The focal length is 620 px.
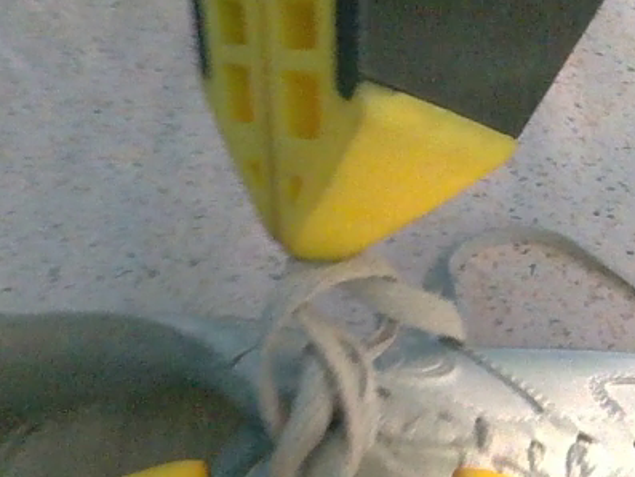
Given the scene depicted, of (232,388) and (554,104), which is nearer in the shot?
(232,388)

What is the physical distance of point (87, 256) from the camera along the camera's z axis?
0.882 ft

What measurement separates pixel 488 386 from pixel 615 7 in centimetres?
25.0

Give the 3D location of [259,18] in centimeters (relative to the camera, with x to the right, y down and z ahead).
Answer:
(-0.9, -3.5, 10.0)

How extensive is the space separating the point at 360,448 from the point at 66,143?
0.858ft

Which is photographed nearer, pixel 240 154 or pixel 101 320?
pixel 240 154

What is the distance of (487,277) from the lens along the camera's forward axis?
0.787 feet

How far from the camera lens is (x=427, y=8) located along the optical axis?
8.5cm

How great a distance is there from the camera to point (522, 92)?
101 millimetres

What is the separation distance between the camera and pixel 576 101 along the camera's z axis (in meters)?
0.286

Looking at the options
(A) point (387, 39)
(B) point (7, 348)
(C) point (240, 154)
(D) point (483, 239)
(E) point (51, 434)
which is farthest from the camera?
(D) point (483, 239)

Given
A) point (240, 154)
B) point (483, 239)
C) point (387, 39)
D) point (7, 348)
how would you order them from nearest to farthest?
point (387, 39) < point (240, 154) < point (7, 348) < point (483, 239)

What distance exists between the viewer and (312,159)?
0.096 meters

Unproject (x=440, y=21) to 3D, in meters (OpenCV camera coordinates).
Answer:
(0.017, -0.030, 0.087)

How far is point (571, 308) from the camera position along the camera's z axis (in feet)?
0.748

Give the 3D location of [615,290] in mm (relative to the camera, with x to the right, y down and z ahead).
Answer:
(111, 19, 230)

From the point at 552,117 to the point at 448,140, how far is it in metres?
0.210

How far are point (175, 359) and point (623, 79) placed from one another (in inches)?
9.83

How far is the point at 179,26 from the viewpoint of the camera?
1.156 feet

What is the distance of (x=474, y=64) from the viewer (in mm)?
93
